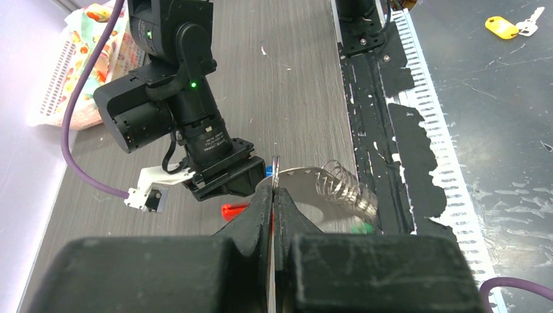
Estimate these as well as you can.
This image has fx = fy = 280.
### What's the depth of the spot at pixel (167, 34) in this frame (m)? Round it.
It's about 0.26 meters away.

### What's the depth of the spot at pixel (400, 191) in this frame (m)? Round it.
It's about 0.38 meters away.

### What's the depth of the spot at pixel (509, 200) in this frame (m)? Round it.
It's about 0.32 meters away.

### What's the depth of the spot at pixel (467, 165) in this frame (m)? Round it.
It's about 0.36 meters away.

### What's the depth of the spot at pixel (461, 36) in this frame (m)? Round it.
It's about 0.43 meters away.

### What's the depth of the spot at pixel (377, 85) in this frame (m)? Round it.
It's about 0.45 meters away.

